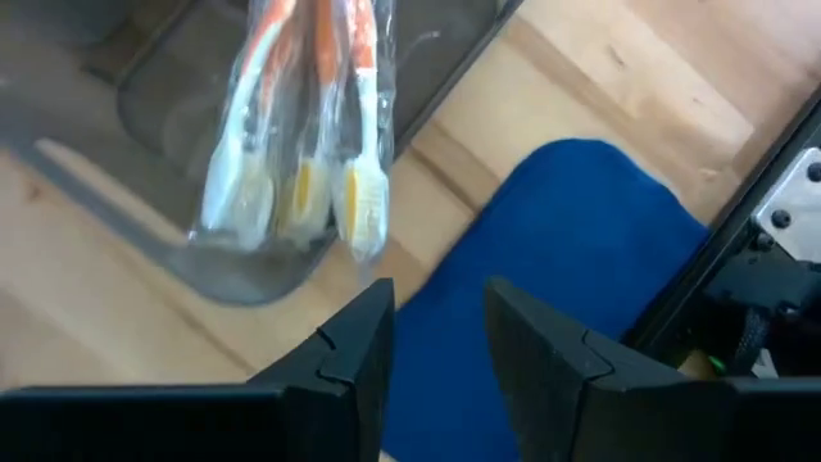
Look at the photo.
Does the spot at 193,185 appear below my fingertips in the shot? No
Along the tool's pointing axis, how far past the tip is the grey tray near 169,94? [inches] 4.4in
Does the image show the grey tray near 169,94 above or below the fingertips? Above
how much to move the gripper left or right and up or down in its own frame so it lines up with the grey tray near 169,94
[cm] Left by 12.5cm, up by 4.6cm
